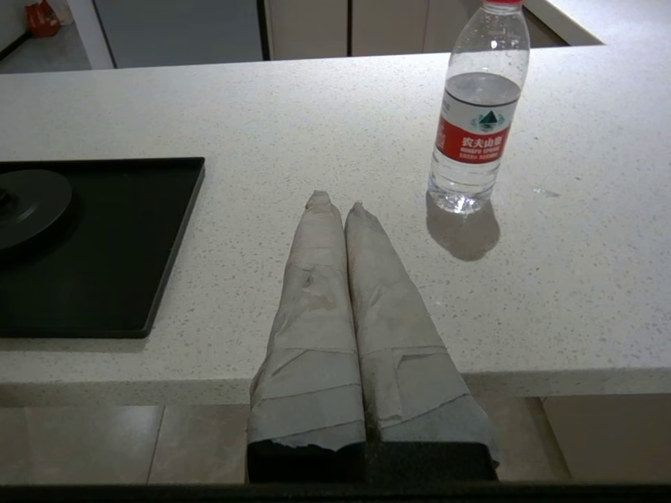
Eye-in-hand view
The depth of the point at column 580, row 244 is 407 mm.
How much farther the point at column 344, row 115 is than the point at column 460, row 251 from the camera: 180 mm.
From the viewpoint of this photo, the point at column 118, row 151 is 537 mm away.
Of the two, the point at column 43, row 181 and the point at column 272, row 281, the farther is the point at column 43, row 181.
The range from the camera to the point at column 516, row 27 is 340 mm.
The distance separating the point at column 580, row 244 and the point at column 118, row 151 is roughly 512 mm.
